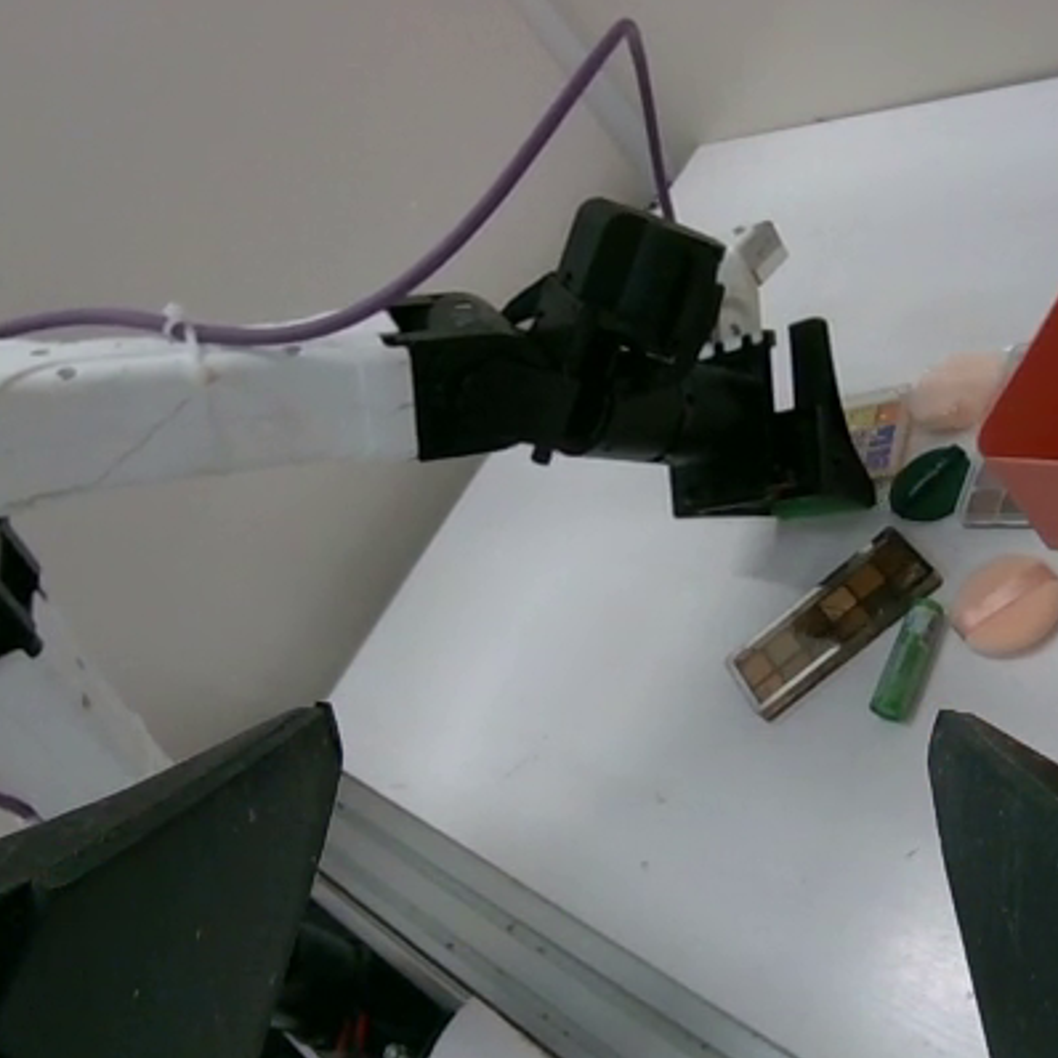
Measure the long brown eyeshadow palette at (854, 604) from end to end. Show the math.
Actual size: about 12.5 cm
Edges: (748, 692), (916, 554)
Apparent size = sqrt((916 - 748)^2 + (692 - 554)^2) = 217 px
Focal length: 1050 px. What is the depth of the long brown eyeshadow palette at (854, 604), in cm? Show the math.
Depth = focal length * actual size / apparent size = 1050 * 12.5 / 217 = 60.5 cm
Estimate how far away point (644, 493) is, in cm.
78.4
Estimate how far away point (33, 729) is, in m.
0.46
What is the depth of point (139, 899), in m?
0.10
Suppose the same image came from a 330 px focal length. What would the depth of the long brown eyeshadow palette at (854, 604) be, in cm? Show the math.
Depth = focal length * actual size / apparent size = 330 * 12.5 / 217 = 19.0 cm
